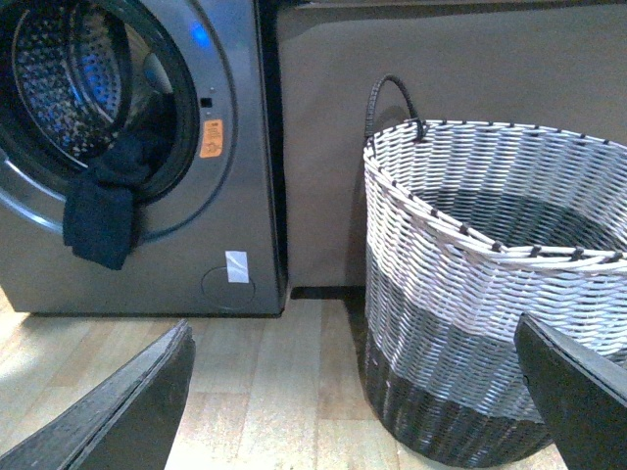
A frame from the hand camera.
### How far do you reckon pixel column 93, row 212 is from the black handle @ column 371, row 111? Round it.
52 centimeters

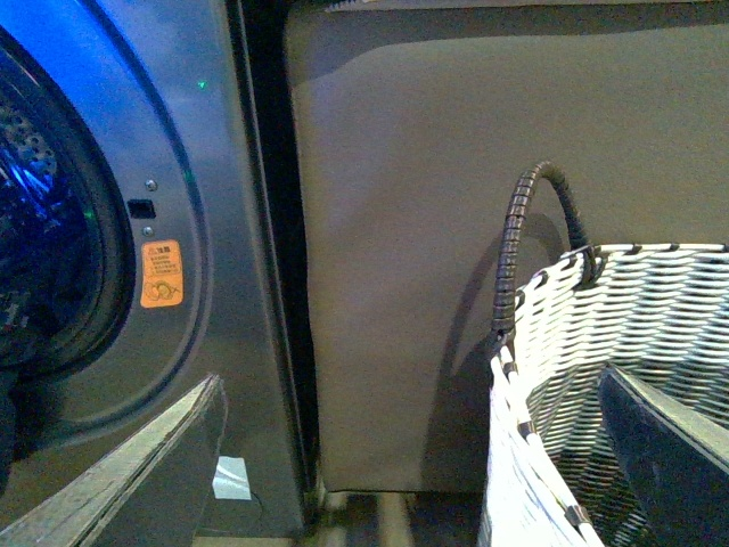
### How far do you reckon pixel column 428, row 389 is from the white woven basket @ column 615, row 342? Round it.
17 centimeters

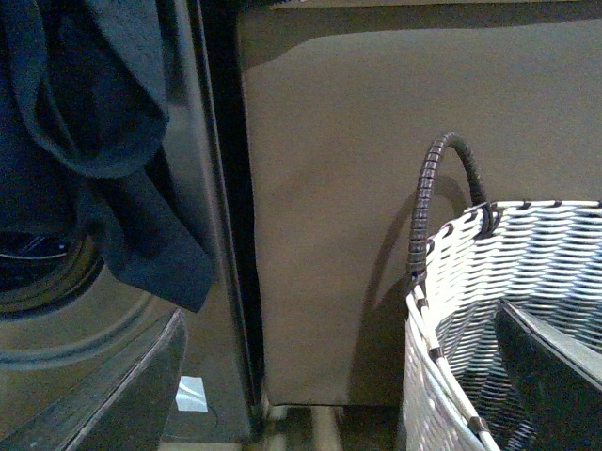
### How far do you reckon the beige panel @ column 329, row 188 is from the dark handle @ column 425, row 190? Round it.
13 centimeters

